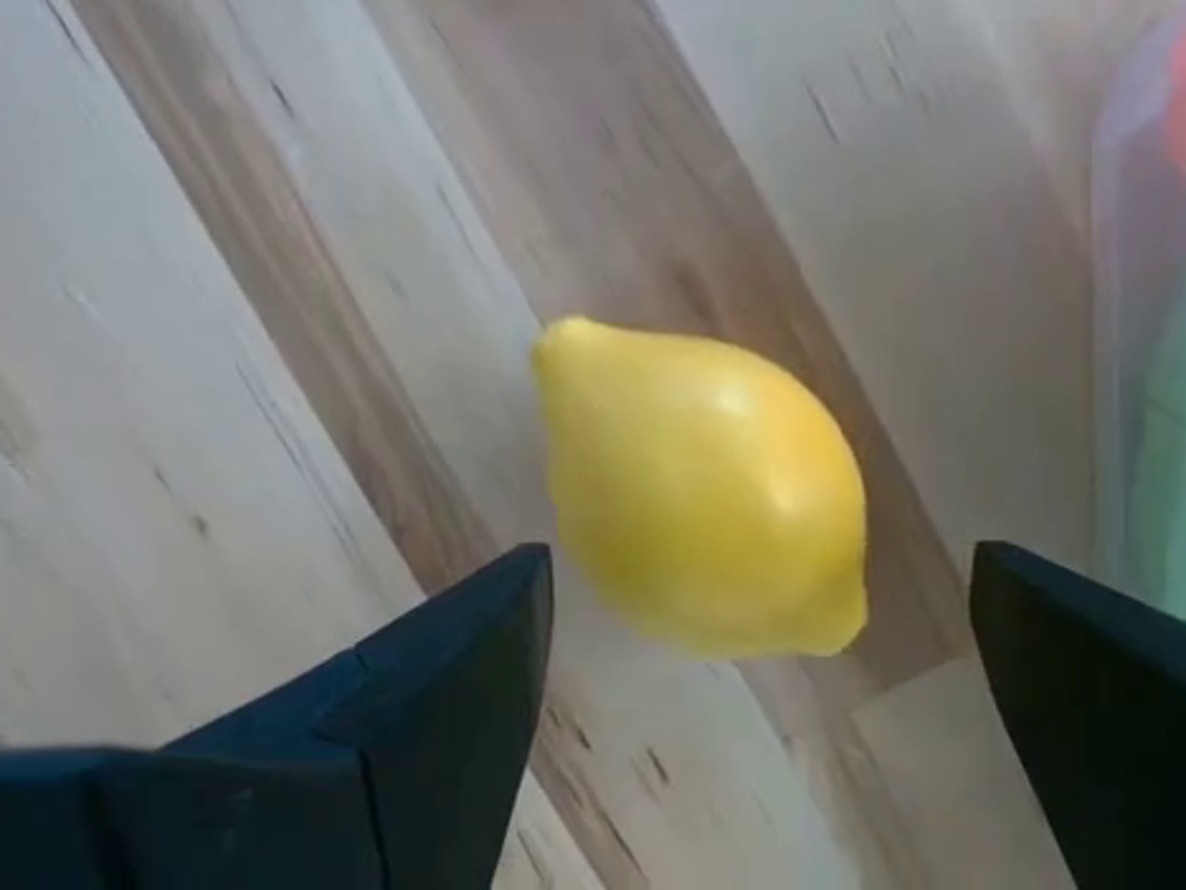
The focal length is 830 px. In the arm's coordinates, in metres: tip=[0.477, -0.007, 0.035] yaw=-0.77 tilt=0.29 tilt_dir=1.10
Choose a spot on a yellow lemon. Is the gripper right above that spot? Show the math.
Yellow lemon: pixel (705, 485)
Spot straight below the gripper: (766, 573)
Offset right in the picture ≈ -0.008 m
Offset up in the picture ≈ 0.011 m
Picture right, in the arm's axes = (cos(yaw), sin(yaw)) = (cos(-0.77), sin(-0.77)) = (0.718, -0.696)
Picture up, in the arm's axes = (-sin(yaw), cos(yaw)) = (0.696, 0.718)
Move = offset right × picture right + offset up × picture up = -0.008 × (0.718, -0.696) + 0.011 × (0.696, 0.718) = (0.002, 0.013) m
Goal = tip + move = (0.477, -0.007) + (0.002, 0.013) = (0.479, 0.006) m
Length of the move = √(0.002² + 0.013²) = 0.013 m
Lined up (within 0.02 m)? 0.013 < 0.02, so yes
